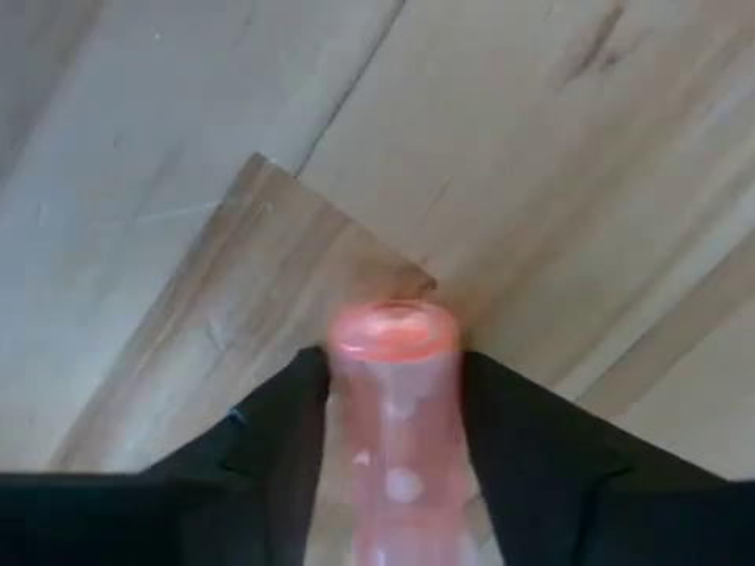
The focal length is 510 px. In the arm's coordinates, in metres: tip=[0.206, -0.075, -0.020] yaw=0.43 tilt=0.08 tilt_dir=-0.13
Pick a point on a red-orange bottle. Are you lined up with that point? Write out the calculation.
Red-orange bottle: pixel (390, 411)
Going straight down, the gripper lands at: (402, 376)
Error right in the picture ≈ -0.004 m
Error up in the picture ≈ 0.001 m
Picture right, in the arm's axes = (cos(yaw), sin(yaw)) = (cos(0.43), sin(0.43)) = (0.909, 0.417)
Picture up, in the arm's axes = (-sin(yaw), cos(yaw)) = (-0.417, 0.909)
Move = error right × picture right + error up × picture up = -0.004 × (0.909, 0.417) + 0.001 × (-0.417, 0.909) = (-0.004, -0.001) m
Target = tip + move = (0.206, -0.075) + (-0.004, -0.001) = (0.202, -0.076) m
Distance to move = √((-0.004)² + (-0.001)²) = 0.004 m
Lined up (within 0.02 m)? 0.004 < 0.02, so yes
